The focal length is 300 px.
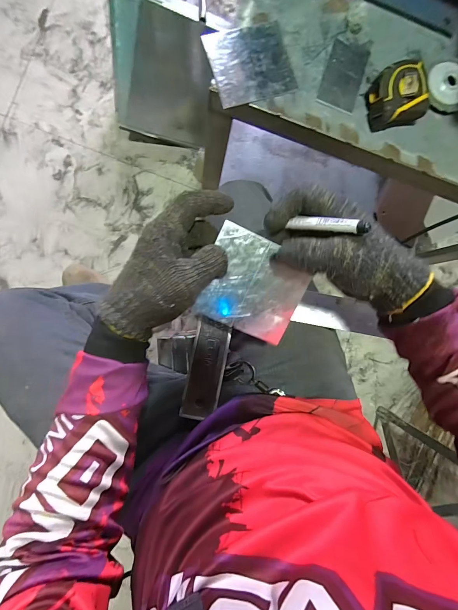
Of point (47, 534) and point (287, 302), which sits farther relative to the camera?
point (287, 302)

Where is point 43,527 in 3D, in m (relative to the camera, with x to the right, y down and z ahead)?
(-0.148, 0.178, 0.240)

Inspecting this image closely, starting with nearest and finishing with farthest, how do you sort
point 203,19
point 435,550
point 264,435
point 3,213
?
point 435,550 → point 264,435 → point 203,19 → point 3,213

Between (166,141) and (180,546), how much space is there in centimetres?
97.1

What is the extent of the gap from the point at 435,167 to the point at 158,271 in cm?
43.6

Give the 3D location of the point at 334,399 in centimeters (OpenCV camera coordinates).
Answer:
(13.5, 12.1, 38.5)

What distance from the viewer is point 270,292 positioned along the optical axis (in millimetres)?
324

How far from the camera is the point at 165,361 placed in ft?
1.726

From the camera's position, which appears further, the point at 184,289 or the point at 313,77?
the point at 313,77

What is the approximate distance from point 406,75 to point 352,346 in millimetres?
755

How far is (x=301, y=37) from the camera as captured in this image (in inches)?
16.17

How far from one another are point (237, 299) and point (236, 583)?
0.750 feet

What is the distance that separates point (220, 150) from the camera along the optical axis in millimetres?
535

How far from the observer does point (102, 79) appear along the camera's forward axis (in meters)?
0.883

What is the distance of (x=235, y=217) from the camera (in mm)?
432

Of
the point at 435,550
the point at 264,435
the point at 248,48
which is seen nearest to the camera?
the point at 435,550

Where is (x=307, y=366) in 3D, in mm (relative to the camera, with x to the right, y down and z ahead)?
(101, 79, 387)

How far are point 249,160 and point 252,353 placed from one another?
0.599 meters

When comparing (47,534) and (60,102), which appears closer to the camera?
(47,534)

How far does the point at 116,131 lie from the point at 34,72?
26.5 centimetres

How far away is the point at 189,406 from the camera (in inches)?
14.88

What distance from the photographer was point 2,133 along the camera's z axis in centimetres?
84.1

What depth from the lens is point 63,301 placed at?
0.471 metres
